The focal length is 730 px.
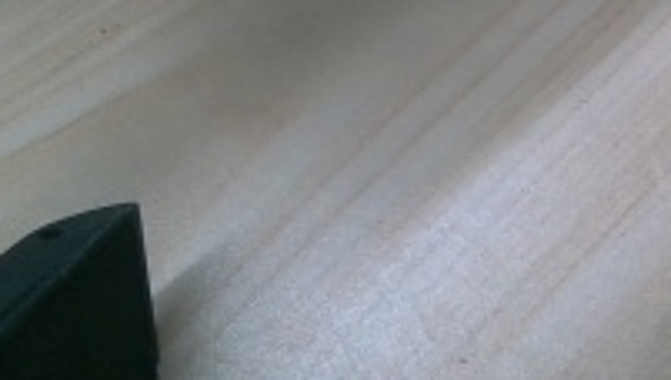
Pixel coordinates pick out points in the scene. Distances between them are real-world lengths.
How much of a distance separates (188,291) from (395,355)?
0.031 m

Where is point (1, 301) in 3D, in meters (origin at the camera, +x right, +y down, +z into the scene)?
(-0.030, 0.010, 0.069)

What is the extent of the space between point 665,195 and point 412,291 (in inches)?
1.66

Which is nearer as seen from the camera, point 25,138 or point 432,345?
point 432,345

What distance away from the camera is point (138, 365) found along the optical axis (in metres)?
0.087

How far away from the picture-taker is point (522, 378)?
0.317 ft

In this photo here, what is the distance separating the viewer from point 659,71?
11.8 centimetres

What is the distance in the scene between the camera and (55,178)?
0.393 ft

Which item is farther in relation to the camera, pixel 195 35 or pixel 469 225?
pixel 195 35

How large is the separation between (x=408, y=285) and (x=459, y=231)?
0.011m

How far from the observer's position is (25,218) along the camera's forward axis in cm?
11.7

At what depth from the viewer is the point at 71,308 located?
7.5 centimetres

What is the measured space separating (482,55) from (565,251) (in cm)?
3.8

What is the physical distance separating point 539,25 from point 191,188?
0.065 metres

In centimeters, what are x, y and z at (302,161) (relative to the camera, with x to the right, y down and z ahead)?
(-0.5, -0.4, 11.6)

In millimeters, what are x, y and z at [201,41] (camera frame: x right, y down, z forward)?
(-23, -26, 130)

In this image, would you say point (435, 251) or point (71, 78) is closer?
point (435, 251)

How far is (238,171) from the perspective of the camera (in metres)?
0.117

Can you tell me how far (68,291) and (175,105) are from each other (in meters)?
0.056

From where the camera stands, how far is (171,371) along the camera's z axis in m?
0.102

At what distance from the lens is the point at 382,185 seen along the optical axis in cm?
11.3
